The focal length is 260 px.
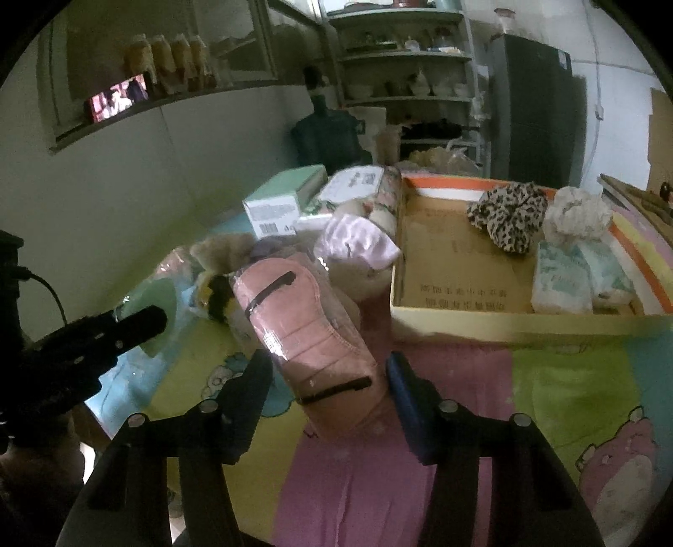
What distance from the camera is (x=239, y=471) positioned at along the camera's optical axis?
11.5 cm

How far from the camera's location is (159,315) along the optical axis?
0.462ft

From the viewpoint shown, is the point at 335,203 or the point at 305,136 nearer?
the point at 335,203

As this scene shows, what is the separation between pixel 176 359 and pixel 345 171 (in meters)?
0.26

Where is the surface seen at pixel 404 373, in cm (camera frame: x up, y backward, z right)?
(-3.5, -9.7, 2.9)

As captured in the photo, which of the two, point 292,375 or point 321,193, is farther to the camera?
point 321,193

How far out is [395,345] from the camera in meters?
0.16

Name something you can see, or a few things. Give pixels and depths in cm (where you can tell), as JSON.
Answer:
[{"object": "pale mesh puff", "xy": [576, 215]}, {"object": "lilac satin scrunchie", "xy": [358, 244], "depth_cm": 16.6}, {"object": "leopard scrunchie", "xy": [509, 215], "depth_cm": 20.1}, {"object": "clear sleeve", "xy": [307, 333]}, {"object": "open cardboard box", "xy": [454, 324], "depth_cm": 13.8}]

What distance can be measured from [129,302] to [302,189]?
18.0 centimetres

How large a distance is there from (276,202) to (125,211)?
0.33 meters

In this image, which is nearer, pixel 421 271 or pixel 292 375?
pixel 292 375

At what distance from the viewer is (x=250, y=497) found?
10.2cm

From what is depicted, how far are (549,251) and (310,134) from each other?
93.3cm

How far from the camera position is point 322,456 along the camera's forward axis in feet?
0.39

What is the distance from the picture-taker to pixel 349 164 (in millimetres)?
936

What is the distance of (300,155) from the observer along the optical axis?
956 mm

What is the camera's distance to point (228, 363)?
0.18m

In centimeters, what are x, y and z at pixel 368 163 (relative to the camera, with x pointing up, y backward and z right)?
(60.9, -116.3, 18.4)
